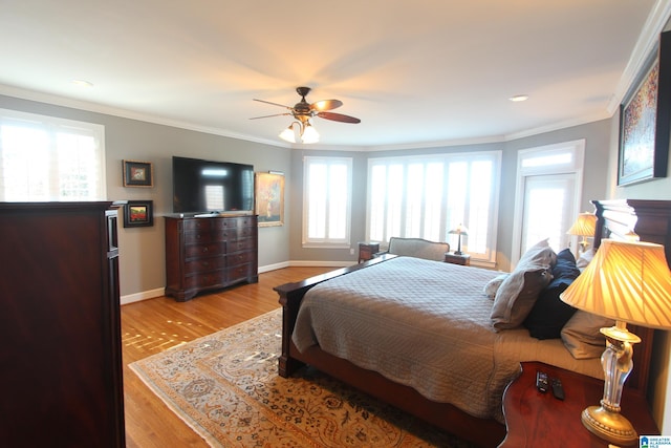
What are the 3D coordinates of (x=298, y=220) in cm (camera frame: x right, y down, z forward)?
(-80, -7, 641)

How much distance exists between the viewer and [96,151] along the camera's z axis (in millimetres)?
3723

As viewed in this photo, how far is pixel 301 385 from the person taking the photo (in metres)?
2.44

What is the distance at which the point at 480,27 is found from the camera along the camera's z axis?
6.05 ft

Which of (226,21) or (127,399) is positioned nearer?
(226,21)

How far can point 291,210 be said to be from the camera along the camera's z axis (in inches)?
251

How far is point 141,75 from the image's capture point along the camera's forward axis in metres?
2.68

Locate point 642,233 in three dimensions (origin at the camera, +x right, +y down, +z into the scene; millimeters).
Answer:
(1263, 39, 1235)

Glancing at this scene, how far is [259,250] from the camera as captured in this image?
5.81 meters

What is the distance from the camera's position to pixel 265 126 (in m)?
4.60

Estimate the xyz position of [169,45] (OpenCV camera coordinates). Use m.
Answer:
(-1.19, -1.27, 2.14)

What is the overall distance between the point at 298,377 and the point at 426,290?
1.31 metres

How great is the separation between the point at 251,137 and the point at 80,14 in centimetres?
365

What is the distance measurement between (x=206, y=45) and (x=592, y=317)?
2.90m

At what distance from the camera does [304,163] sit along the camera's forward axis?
20.5ft

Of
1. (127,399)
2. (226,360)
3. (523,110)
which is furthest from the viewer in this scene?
(523,110)

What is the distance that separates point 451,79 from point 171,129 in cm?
384

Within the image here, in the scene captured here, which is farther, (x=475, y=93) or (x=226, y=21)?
(x=475, y=93)

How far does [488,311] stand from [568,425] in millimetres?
1004

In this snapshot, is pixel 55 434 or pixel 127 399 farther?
pixel 127 399

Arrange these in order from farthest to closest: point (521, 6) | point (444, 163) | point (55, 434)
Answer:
point (444, 163)
point (521, 6)
point (55, 434)

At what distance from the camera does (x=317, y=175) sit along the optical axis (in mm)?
6309

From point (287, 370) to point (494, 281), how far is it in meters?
1.85
